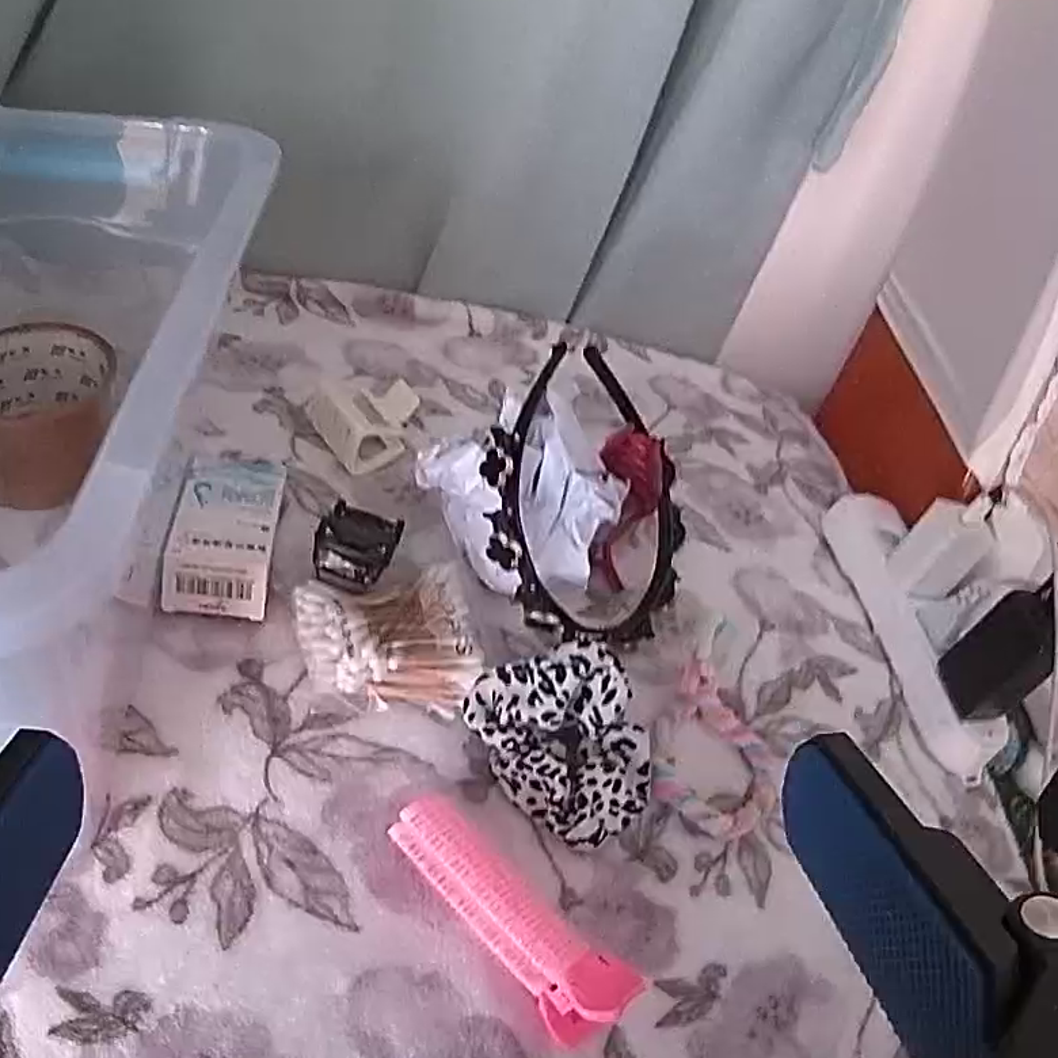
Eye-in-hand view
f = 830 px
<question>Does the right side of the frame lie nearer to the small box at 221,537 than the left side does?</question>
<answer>No</answer>
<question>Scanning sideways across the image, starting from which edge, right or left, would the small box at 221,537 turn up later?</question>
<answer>Right</answer>
